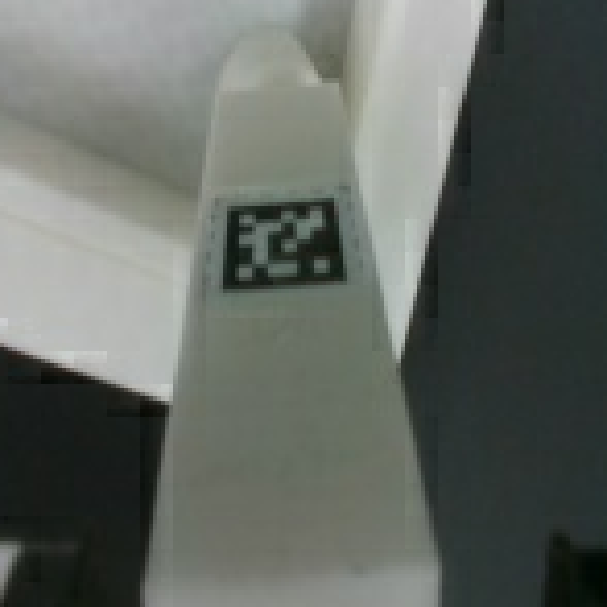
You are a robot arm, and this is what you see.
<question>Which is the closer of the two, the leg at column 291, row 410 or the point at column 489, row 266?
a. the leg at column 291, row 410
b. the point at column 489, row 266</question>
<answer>a</answer>
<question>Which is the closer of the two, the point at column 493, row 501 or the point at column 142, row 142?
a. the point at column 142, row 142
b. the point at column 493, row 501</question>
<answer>a</answer>
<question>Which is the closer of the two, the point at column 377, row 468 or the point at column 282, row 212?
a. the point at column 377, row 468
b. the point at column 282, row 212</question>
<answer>a</answer>
